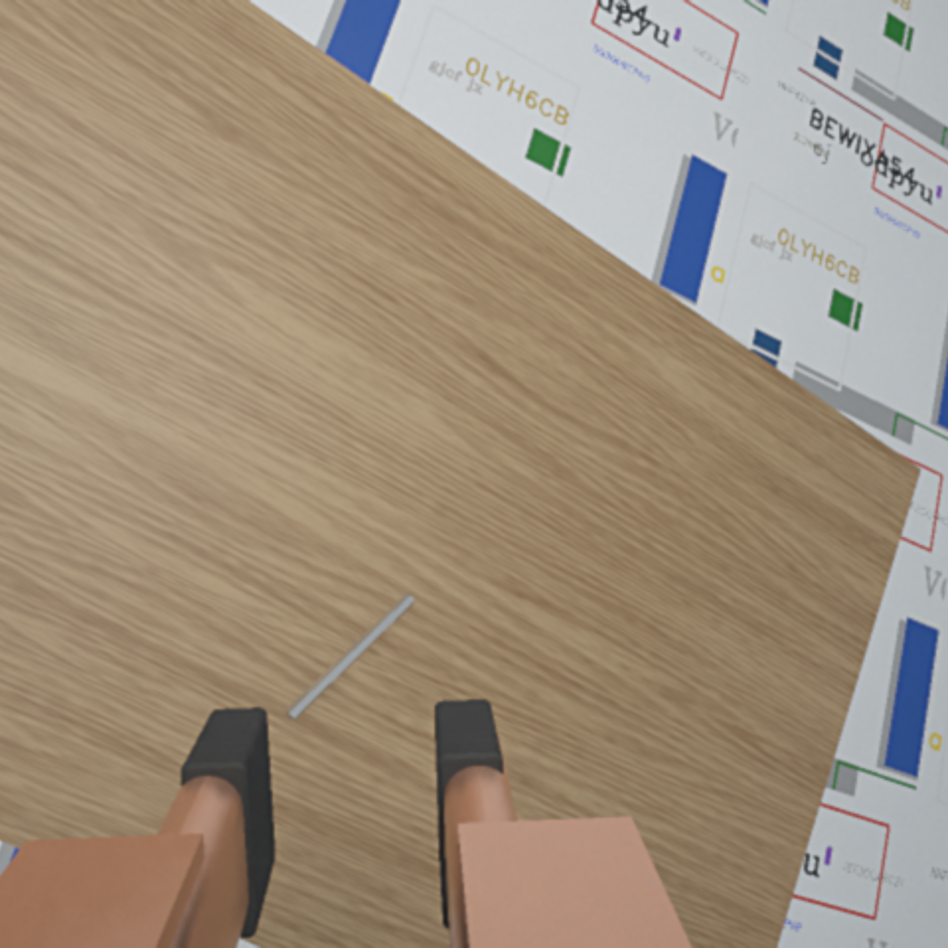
How far the fingers are from the driver bit at x=350, y=656?
8.3 in
How far the fingers are from the spot at pixel x=405, y=591?
8.9 in
How far the fingers are from the spot at pixel x=103, y=44?
12.6 in
